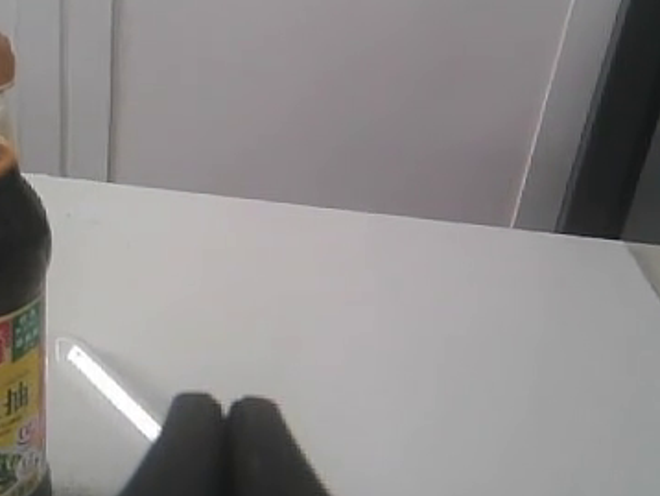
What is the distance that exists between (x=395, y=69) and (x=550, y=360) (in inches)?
21.40

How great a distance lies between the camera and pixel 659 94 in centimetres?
102.1

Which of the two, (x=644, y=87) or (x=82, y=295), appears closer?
(x=82, y=295)

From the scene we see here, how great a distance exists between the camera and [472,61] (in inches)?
41.28

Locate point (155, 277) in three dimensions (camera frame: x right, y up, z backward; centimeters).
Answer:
(-12.3, -2.1, -63.2)

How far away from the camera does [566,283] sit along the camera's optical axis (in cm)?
69.3

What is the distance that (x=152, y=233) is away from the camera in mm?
689

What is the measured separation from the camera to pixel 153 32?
107.0 centimetres

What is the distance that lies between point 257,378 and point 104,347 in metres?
0.10

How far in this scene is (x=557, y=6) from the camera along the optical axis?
1.01 metres

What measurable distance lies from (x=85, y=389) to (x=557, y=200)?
0.75 meters

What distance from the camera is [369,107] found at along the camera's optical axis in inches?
42.74

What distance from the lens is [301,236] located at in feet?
2.33

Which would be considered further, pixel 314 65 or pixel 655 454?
pixel 314 65

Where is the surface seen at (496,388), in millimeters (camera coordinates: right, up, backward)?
(99, -84, -564)

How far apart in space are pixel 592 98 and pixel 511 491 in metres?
0.68

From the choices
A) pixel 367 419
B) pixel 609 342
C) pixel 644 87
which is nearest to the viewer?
pixel 367 419

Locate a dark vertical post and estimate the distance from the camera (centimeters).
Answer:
[653,24], 98.3 centimeters
